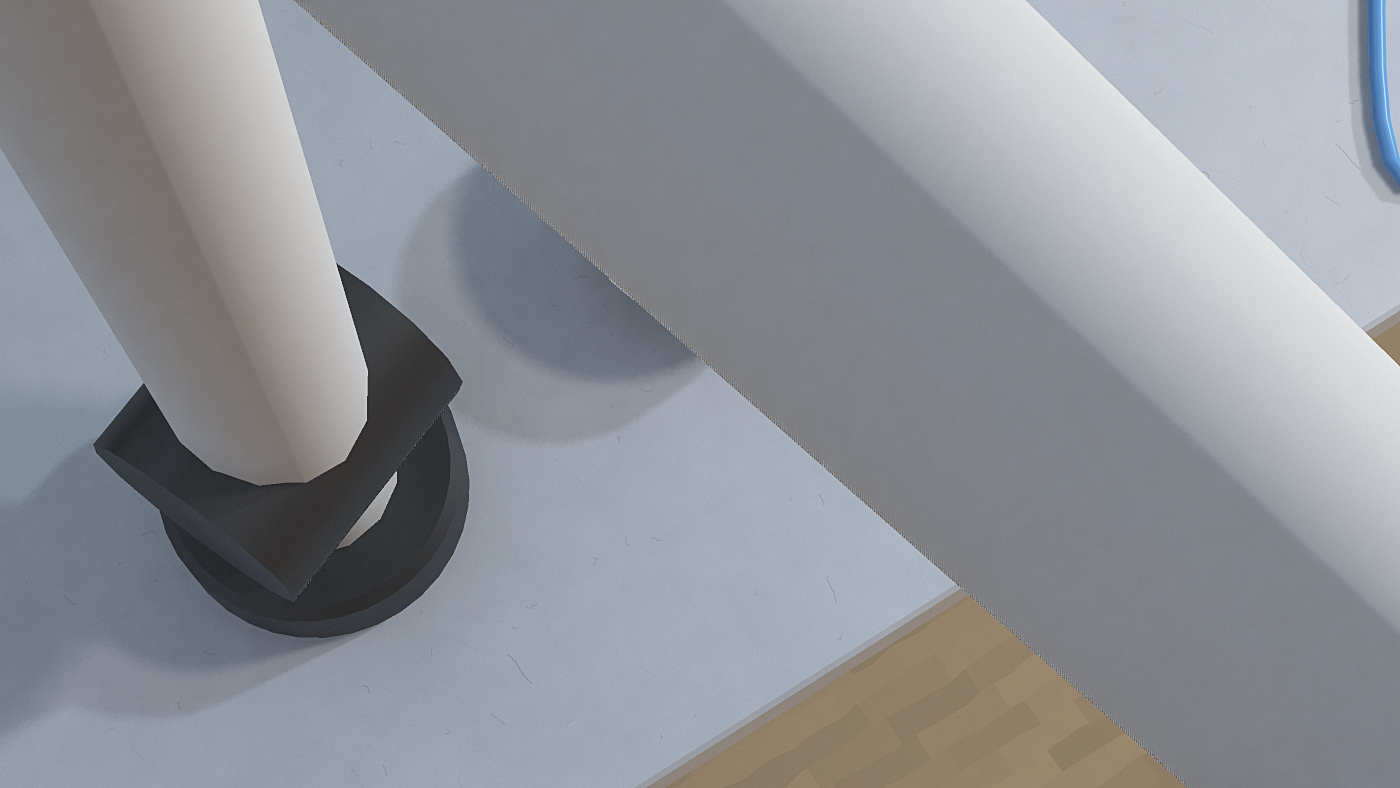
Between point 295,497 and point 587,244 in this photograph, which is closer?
point 587,244

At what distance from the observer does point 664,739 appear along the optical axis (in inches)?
35.39

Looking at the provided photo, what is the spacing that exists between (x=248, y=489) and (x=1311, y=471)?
515 millimetres

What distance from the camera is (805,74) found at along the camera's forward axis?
29.9 centimetres

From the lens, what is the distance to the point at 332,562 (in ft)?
2.90

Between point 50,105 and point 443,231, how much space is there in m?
0.47

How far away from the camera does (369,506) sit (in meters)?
0.87

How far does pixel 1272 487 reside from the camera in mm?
321

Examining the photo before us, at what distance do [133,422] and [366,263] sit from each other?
0.567 ft

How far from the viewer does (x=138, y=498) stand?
92.6 cm

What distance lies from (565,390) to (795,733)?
0.66 meters

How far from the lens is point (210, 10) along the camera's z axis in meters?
0.49

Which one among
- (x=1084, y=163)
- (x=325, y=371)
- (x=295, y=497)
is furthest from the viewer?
(x=295, y=497)

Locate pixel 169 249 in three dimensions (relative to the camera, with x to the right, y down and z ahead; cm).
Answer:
(-12.1, -3.3, 57.6)

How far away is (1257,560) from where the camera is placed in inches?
12.70

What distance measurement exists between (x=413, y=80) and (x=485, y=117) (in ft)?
0.03

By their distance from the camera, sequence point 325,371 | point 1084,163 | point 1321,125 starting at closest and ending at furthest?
point 1084,163 < point 325,371 < point 1321,125

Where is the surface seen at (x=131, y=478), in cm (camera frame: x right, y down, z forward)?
(-18.6, 2.8, 82.7)

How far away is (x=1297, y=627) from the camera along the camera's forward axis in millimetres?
326

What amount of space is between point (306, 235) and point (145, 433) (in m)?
0.19

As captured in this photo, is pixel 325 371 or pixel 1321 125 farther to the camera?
pixel 1321 125

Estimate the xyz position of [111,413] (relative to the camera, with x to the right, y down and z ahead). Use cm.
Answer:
(-21.8, 0.7, 93.5)
